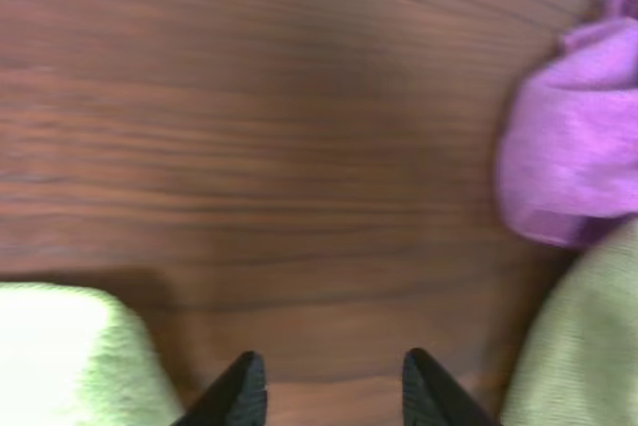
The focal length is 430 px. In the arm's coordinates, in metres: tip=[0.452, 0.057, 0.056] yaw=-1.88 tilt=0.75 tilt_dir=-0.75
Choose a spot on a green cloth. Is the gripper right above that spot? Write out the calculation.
Green cloth: pixel (42, 391)
Going straight down, the gripper lands at: (263, 362)
Error right in the image ~ -0.068 m
Error up in the image ~ -0.007 m
Image right, in the arm's axes = (cos(yaw), sin(yaw)) = (cos(-1.88), sin(-1.88)) = (-0.304, -0.953)
Image up, in the arm's axes = (-sin(yaw), cos(yaw)) = (0.953, -0.304)
Move = error right * image right + error up * image up = -0.068 * (-0.304, -0.953) + (-0.007) * (0.953, -0.304) = (0.014, 0.067) m
Target = tip + move = (0.452, 0.057) + (0.014, 0.067) = (0.466, 0.124) m
Length of the move = sqrt(0.014**2 + 0.067**2) = 0.068 m
Lined up (within 0.02 m)? 0.068 >= 0.02, so no
